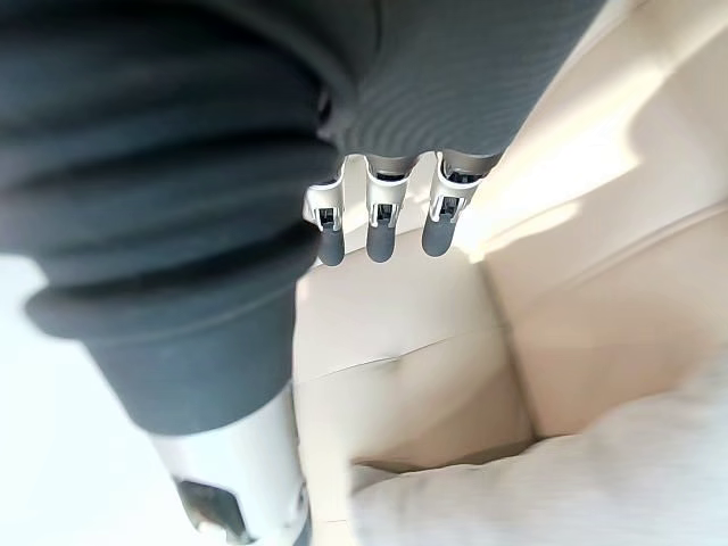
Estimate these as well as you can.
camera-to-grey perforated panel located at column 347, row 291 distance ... Not found.
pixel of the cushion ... column 580, row 484
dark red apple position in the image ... No dark red apple in view.
